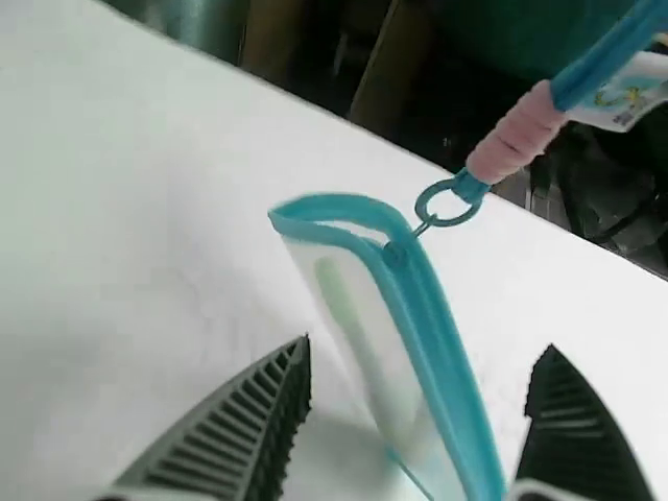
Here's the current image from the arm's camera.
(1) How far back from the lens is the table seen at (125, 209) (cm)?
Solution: 36.6
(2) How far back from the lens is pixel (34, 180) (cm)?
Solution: 35.0
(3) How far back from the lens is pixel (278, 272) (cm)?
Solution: 38.3
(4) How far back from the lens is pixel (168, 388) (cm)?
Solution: 31.5
